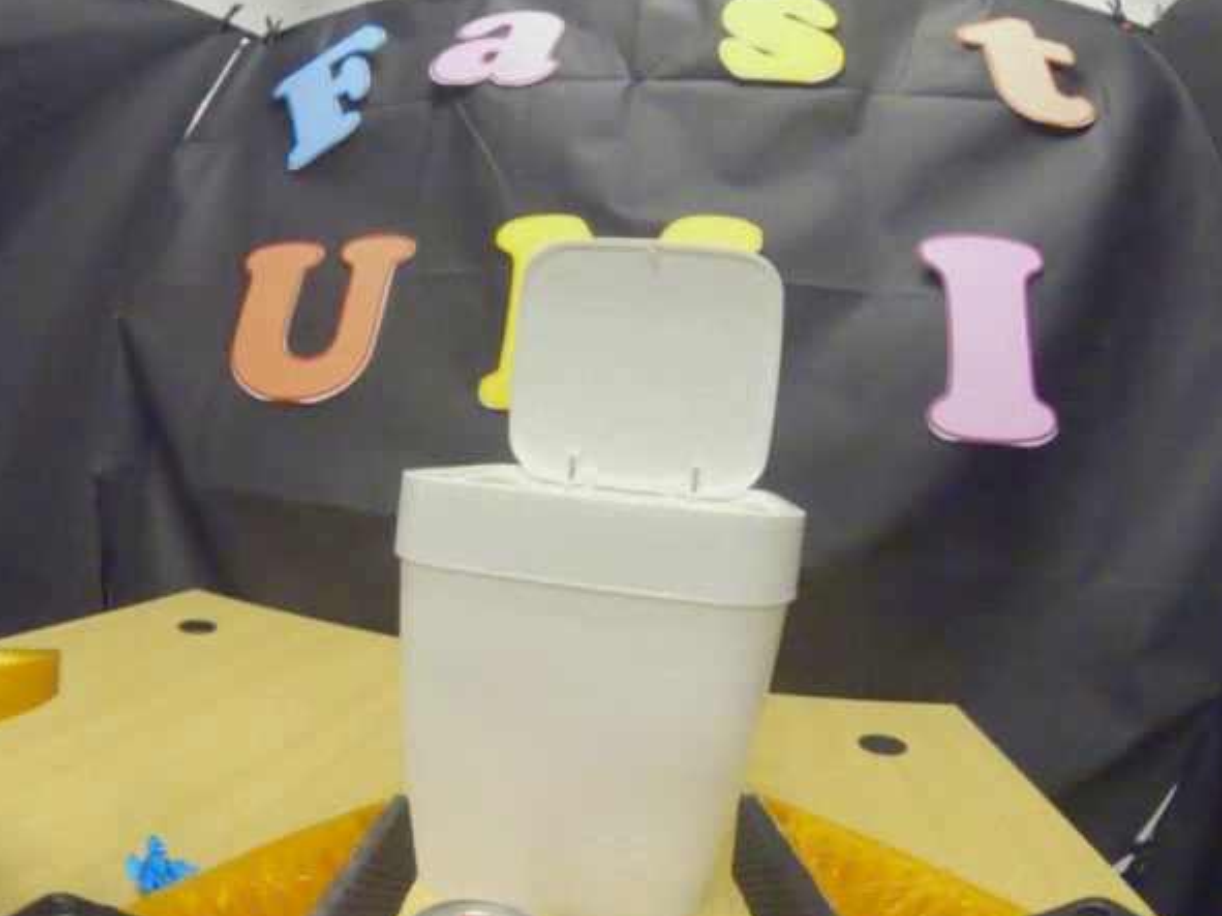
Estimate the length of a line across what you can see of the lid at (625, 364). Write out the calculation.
Physical size: about 19.5 cm
Edge pixels: (516, 355), (777, 377)
Size in the image = sqrt((777 - 516)^2 + (377 - 355)^2) = 262 px
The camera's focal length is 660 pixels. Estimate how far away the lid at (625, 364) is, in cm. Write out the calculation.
Depth = focal length * physical size / size in the image = 660 * 19.5 / 262 = 49.1 cm
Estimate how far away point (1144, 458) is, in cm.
61.7
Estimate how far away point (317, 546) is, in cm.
91.5
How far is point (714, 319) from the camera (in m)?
0.45
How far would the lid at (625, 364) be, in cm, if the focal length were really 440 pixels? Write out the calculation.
Depth = focal length * physical size / size in the image = 440 * 19.5 / 262 = 32.7 cm
